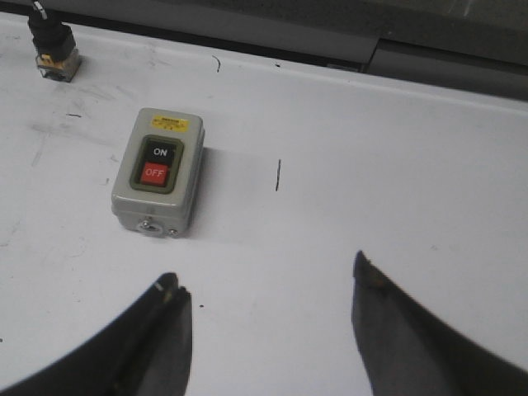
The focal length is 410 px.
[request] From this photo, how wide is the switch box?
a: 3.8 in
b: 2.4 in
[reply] b: 2.4 in
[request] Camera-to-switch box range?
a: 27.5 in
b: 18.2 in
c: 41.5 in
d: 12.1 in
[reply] d: 12.1 in
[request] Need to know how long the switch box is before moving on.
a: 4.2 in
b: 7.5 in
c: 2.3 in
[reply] a: 4.2 in
